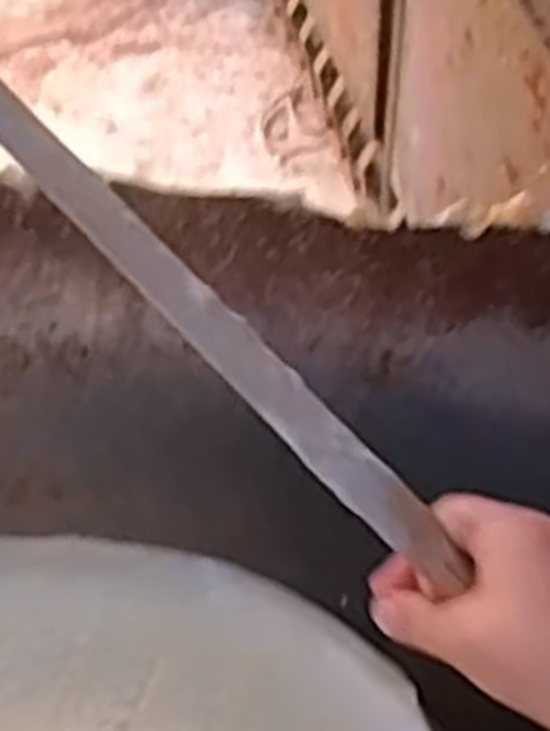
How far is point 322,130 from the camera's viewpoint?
1.966 m

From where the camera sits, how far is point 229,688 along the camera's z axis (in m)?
0.517

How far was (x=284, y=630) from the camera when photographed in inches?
20.97

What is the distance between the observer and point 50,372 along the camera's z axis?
68.8 centimetres

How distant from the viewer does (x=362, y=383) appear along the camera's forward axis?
66.4cm

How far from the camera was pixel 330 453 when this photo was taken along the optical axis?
455 mm

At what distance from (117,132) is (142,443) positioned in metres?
1.316

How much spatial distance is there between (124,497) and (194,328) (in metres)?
0.372

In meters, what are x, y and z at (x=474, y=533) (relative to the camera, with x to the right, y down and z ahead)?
(0.078, 0.066, 0.452)

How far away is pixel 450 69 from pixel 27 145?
878mm

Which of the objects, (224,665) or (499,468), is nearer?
(224,665)

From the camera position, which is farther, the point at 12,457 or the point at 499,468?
the point at 12,457

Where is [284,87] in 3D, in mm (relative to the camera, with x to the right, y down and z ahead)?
(16, -461, 2046)

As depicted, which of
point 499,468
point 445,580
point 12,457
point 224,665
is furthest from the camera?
point 12,457

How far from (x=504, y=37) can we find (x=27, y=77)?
115.9cm

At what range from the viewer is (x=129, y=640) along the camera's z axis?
1.738 feet

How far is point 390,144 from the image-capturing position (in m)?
1.544

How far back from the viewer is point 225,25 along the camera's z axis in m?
2.145

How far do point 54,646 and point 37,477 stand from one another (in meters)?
0.274

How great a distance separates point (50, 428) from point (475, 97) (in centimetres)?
64.3

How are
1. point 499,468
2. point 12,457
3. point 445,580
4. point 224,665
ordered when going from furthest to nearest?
point 12,457 > point 499,468 > point 224,665 > point 445,580

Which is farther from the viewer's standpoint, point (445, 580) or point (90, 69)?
point (90, 69)

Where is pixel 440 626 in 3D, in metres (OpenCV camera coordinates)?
(0.063, 0.099, 0.436)
